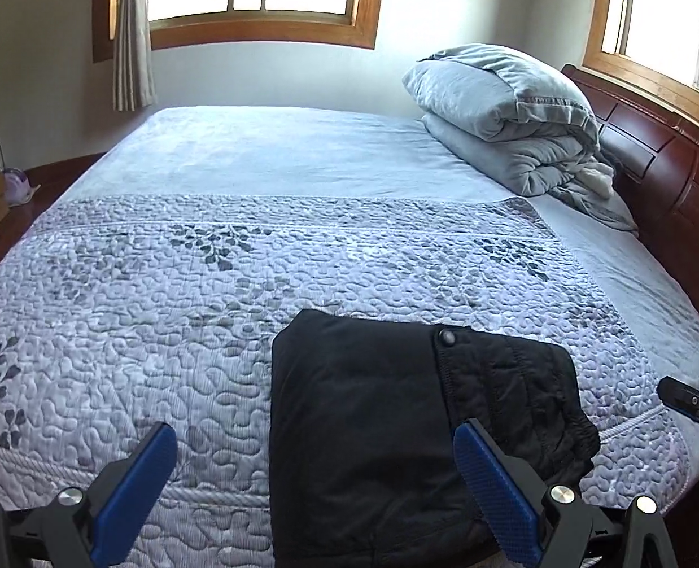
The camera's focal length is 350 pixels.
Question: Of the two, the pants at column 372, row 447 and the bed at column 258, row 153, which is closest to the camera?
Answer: The pants.

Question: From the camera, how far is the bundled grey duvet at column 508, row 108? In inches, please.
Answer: 36.4 in from the camera.

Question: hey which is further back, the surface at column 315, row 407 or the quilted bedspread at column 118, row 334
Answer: My answer is the quilted bedspread at column 118, row 334.

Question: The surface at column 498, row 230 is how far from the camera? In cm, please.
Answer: 77.4 cm, roughly.

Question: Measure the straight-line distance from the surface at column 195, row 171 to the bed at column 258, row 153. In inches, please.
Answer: Roughly 8.6 in.

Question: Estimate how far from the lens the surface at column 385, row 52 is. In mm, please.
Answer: Roughly 1784 mm from the viewpoint.

